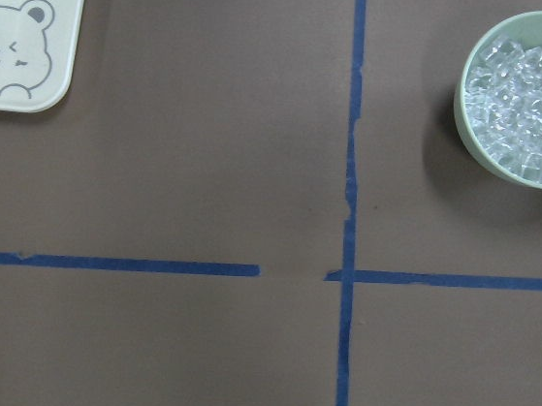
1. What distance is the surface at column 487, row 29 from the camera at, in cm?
38.5 centimeters.
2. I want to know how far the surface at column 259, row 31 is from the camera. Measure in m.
0.385 meters.
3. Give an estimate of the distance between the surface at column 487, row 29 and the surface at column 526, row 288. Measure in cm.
22.4 centimeters.
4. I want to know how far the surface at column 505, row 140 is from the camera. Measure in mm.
338 millimeters.
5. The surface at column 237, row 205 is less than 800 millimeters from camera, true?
Yes.
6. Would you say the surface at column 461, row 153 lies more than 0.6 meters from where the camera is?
No.
